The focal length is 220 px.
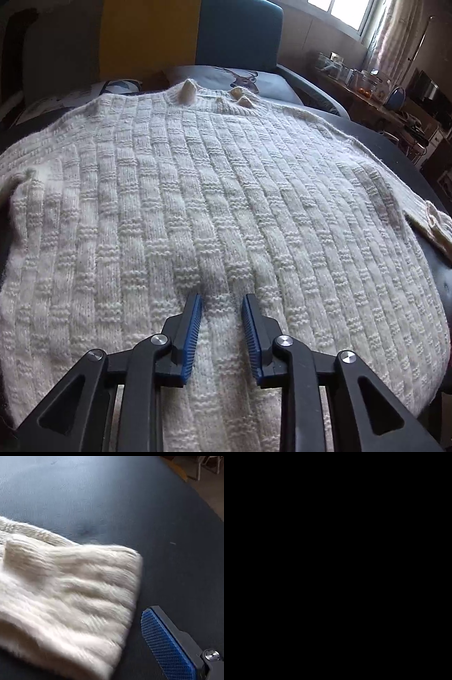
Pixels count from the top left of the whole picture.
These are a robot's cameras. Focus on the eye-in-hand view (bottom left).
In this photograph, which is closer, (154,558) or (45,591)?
(45,591)

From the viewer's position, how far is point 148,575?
9.33 inches

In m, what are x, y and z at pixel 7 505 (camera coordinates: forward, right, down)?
(0.244, -0.126, -0.076)

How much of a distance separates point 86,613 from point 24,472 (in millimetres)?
230

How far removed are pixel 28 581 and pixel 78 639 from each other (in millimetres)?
67

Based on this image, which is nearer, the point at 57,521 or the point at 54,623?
the point at 54,623

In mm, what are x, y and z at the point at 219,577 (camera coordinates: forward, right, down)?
(261, 139, 16)

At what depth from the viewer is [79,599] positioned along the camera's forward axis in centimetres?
18.3

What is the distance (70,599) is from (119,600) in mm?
41

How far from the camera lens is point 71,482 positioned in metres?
0.29

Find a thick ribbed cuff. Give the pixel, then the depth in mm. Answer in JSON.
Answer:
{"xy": [67, 602], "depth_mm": 180}

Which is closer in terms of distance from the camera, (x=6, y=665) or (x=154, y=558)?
(x=6, y=665)

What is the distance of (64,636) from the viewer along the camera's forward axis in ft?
0.54

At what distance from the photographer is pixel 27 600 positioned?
0.566ft

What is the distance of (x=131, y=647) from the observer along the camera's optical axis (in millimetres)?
193

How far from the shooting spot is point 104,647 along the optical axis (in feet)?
0.54

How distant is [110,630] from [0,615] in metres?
0.09

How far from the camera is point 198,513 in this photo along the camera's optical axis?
0.32 meters
